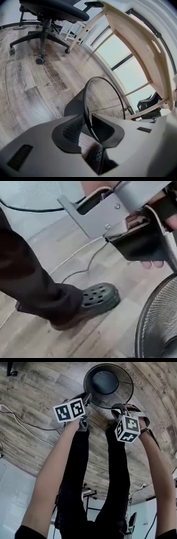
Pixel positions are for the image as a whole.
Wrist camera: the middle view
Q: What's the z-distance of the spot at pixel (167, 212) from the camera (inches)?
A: 4.3 in
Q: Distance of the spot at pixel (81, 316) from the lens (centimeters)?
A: 44.6 cm
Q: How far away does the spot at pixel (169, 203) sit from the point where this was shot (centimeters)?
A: 10.6 cm
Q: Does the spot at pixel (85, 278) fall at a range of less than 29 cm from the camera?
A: no
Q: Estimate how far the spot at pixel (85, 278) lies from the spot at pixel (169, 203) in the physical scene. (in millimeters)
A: 574 mm
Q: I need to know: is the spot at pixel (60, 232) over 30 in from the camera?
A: yes
